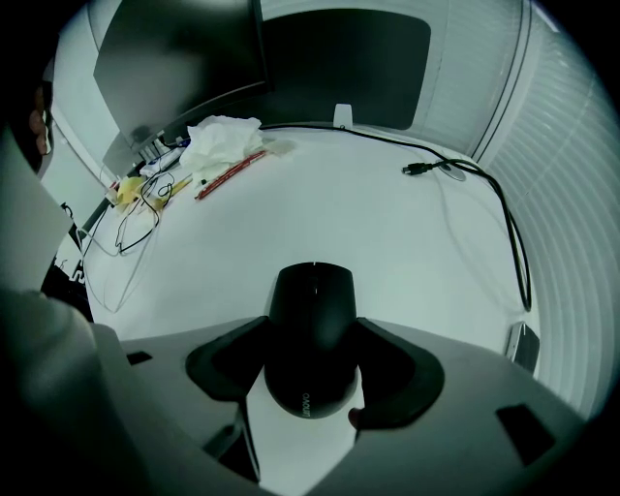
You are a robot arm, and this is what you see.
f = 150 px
Locate a black computer mouse with one point. (Use "n/a" if it's out of view.)
column 312, row 295
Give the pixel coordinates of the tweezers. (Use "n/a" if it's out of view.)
n/a
Find the distance between the spot at pixel column 222, row 162 and the camera.
The camera is separated from the spot at pixel column 222, row 162 by 219 mm.
Less than 200 mm between the lens and the spot at pixel column 333, row 262? Return a boolean.
True
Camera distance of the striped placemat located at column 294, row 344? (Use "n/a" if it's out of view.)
n/a
At which pixel can you see the white table, and how far away, in millimetres? (Use "n/a" if it's out of view.)
column 388, row 223, 152 mm
